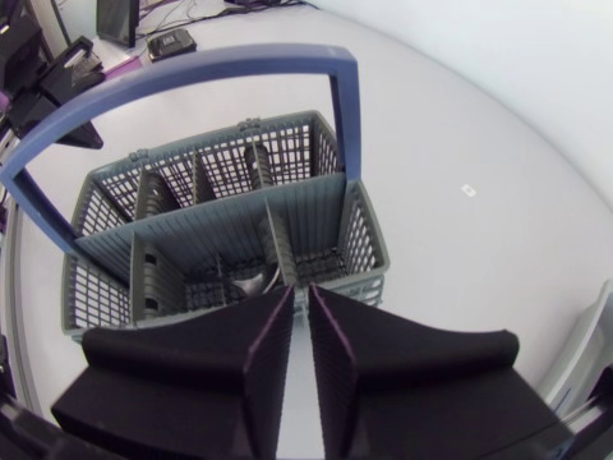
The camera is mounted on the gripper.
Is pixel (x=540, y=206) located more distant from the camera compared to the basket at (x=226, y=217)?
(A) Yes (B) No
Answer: (A) Yes
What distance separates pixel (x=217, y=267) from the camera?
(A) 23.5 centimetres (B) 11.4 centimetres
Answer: (A) 23.5 centimetres
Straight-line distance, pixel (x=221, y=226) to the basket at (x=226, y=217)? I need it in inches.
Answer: 0.4 inches
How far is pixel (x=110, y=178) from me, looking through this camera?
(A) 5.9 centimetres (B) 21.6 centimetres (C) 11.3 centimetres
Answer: (B) 21.6 centimetres
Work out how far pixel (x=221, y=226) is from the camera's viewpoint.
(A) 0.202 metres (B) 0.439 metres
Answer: (A) 0.202 metres
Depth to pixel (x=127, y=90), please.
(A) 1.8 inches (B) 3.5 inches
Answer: (B) 3.5 inches
